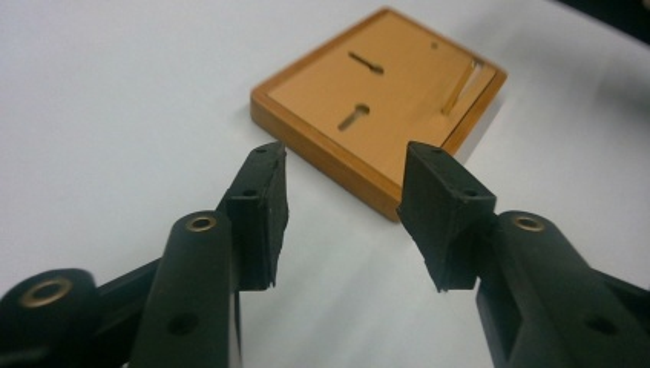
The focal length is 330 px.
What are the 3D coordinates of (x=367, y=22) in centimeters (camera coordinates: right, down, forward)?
(3.5, -13.4, 27.4)

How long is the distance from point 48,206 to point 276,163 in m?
0.143

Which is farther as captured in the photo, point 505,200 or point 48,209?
point 505,200

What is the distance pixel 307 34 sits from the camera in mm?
288

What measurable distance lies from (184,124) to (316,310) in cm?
13.9

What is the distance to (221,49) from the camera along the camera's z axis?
0.257 meters

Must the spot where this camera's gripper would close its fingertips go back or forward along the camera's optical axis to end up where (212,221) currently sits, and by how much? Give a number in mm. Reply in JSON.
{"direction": "back", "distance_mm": 31}

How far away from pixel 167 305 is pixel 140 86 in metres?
0.211

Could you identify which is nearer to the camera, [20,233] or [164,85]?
[20,233]

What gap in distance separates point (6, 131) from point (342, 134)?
189 mm

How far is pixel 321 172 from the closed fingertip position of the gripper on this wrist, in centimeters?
9.9

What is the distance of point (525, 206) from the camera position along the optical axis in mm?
219

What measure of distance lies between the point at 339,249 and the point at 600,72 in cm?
34.8

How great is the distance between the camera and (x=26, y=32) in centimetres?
23.2

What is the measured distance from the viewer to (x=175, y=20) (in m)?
0.268

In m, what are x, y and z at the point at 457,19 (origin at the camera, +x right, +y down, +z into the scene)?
(0.141, -0.176, 0.352)

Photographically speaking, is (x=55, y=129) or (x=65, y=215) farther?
(x=55, y=129)

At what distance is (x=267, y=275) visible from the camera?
0.283ft

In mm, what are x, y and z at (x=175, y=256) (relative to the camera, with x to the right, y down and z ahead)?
(-30, 14, 65)

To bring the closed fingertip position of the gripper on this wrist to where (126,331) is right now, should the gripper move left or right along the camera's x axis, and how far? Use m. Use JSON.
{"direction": "left", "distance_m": 0.043}

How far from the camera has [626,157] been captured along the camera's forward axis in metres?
0.267

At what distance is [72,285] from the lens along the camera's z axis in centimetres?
6.1

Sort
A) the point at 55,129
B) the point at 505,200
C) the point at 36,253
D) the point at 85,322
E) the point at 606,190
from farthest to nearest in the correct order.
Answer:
the point at 606,190 → the point at 505,200 → the point at 55,129 → the point at 36,253 → the point at 85,322

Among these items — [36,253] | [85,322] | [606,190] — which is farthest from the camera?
[606,190]

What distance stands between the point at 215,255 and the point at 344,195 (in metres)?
0.137

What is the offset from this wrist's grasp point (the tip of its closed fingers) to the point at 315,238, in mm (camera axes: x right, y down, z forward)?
(-10, 34, 72)

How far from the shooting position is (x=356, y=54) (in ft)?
0.807
